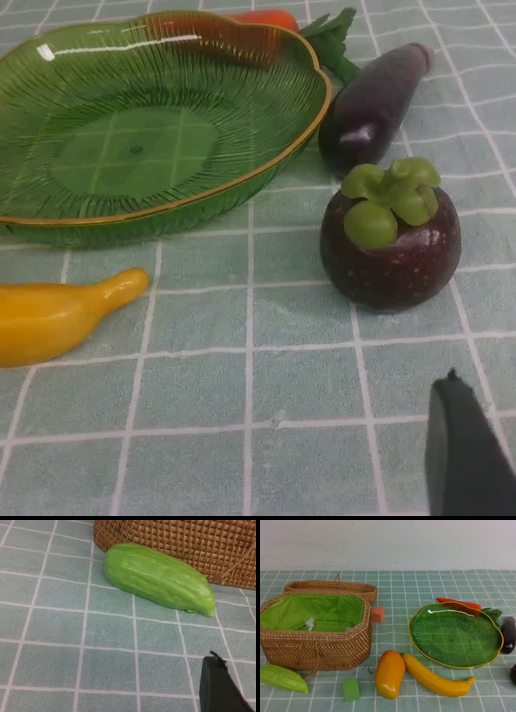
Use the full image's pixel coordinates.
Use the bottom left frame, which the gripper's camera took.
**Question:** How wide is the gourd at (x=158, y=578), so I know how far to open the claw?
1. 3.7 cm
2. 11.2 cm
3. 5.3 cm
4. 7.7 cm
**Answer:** 3

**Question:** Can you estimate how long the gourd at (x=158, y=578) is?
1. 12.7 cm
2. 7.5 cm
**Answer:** 1

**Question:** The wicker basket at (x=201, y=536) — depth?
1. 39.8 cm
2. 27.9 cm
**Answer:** 2

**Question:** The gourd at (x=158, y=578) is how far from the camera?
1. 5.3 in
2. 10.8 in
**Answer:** 2

